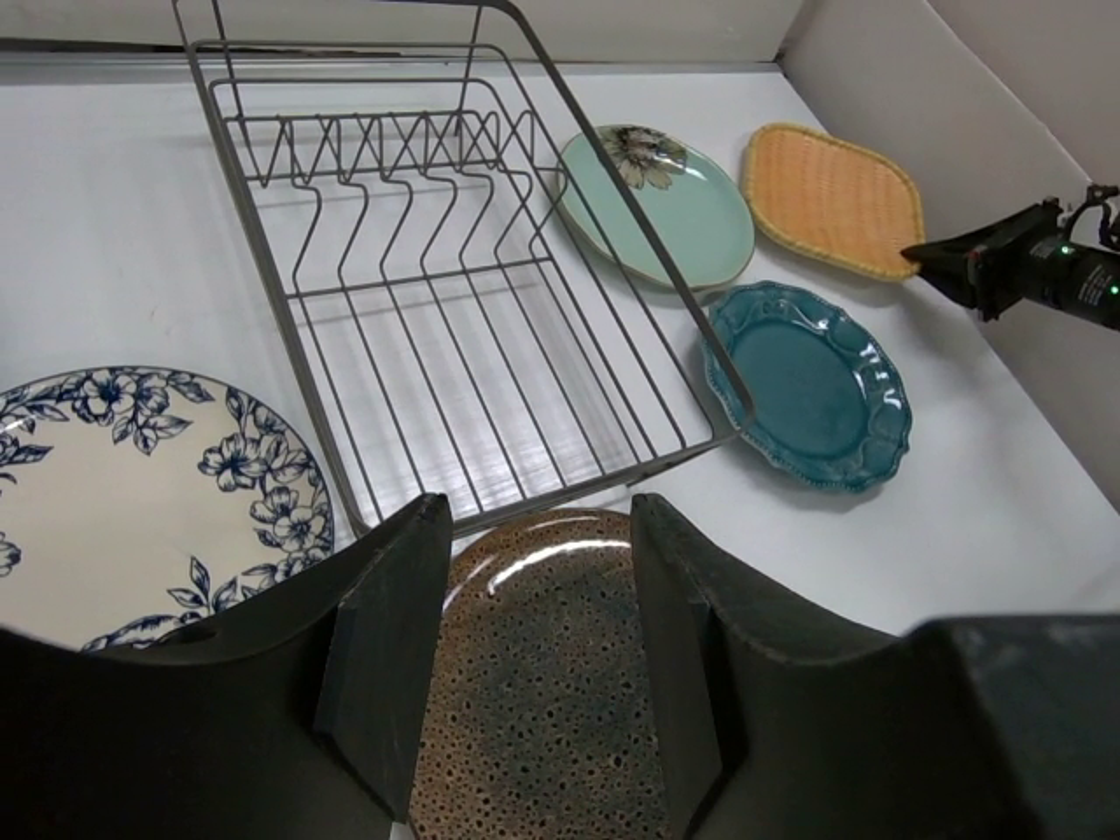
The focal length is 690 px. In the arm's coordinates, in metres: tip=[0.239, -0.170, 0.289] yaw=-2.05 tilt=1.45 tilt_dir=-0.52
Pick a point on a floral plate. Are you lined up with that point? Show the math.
Floral plate: at (165, 497)
Spot straight below the gripper: (402, 712)
Gap right in the picture ≈ -0.144 m
Gap up in the picture ≈ 0.104 m
Picture right, in the arm's axes = (cos(yaw), sin(yaw)) = (cos(-2.05), sin(-2.05)) = (-0.461, -0.887)
Picture up, in the arm's axes = (-sin(yaw), cos(yaw)) = (0.887, -0.461)
Move = gap right × picture right + gap up × picture up = -0.144 × (-0.461, -0.887) + 0.104 × (0.887, -0.461) = (0.159, 0.080) m
Goal = tip + move = (0.239, -0.170) + (0.159, 0.080) = (0.398, -0.090) m
Distance to move = √(0.159² + 0.080²) = 0.178 m
Lined up (within 0.02 m)? 0.178 ≥ 0.02, so no
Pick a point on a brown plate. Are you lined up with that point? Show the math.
Brown plate: at (538, 748)
Spot straight below the gripper: (402, 712)
Gap right in the picture ≈ 0.076 m
Gap up in the picture ≈ -0.016 m
Picture right, in the arm's axes = (cos(yaw), sin(yaw)) = (cos(-2.05), sin(-2.05)) = (-0.461, -0.887)
Picture up, in the arm's axes = (-sin(yaw), cos(yaw)) = (0.887, -0.461)
Move = gap right × picture right + gap up × picture up = 0.076 × (-0.461, -0.887) + (-0.016) × (0.887, -0.461) = (-0.049, -0.060) m
Goal = tip + move = (0.239, -0.170) + (-0.049, -0.060) = (0.190, -0.230) m
Distance to move = √((-0.049)² + (-0.060)²) = 0.077 m
Lined up (within 0.02 m)? 0.077 ≥ 0.02, so no
